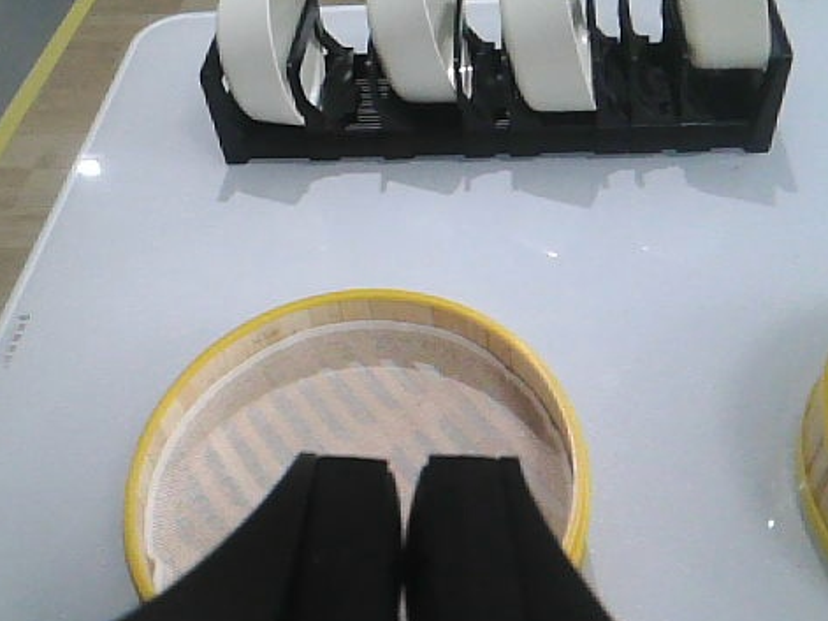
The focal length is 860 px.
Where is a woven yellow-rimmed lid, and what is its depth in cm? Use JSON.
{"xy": [399, 377], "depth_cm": 49.0}
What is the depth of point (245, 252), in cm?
59.7
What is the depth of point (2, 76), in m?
2.09
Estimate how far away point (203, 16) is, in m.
0.80
